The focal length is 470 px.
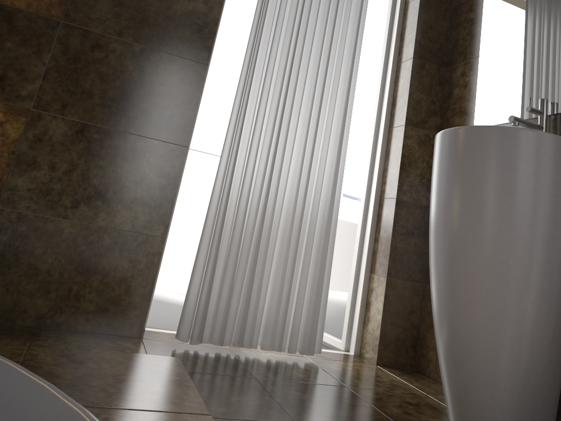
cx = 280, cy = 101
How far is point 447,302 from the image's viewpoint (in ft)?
4.81

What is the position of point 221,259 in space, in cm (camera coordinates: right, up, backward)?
(-23, -61, -182)

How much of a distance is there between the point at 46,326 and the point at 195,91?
987mm

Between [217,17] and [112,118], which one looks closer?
[112,118]

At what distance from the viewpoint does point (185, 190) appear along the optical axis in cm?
429

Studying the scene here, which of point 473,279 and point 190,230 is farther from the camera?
point 190,230

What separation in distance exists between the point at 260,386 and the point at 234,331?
15.4 inches

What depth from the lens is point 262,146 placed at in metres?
1.97

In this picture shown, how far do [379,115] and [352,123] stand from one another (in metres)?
0.22

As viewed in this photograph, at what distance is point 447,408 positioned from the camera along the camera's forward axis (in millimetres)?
1457

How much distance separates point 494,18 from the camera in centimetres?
221

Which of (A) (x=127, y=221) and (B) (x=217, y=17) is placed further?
(B) (x=217, y=17)

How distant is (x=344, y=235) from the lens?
245cm

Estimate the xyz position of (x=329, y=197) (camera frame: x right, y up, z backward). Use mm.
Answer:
(210, -411, -2026)

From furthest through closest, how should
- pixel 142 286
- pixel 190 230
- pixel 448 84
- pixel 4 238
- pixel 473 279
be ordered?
pixel 190 230 > pixel 448 84 > pixel 142 286 > pixel 4 238 > pixel 473 279

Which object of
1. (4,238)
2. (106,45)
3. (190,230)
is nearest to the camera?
(4,238)

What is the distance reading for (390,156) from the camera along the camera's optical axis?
2350 millimetres

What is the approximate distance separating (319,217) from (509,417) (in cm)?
94

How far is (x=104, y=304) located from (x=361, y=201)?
1.27 metres

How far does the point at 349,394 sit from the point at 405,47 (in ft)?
5.33

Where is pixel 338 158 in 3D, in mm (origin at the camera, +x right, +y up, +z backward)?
(254, -248, -2079)

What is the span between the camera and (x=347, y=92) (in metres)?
2.17

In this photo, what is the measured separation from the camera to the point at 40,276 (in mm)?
1640
